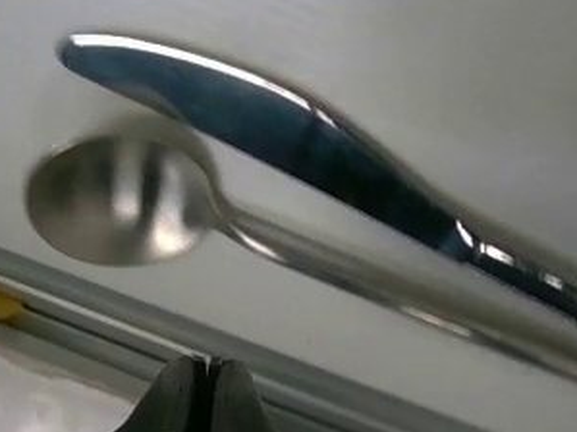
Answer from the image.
range pixel (545, 180) to pixel (37, 157) (centimeters): 14.0
pixel (377, 351) / pixel (276, 245) distance (centimeters): 4.8
pixel (545, 180)/pixel (37, 157) closer to camera: pixel (545, 180)
pixel (377, 351) z distance from camera (centimeters): 23.0
d(pixel (236, 413), pixel (76, 4)) (centimeters): 12.2
pixel (531, 228) observed depth (centimeters): 19.0
measured depth of pixel (276, 245) (centimeters): 21.3
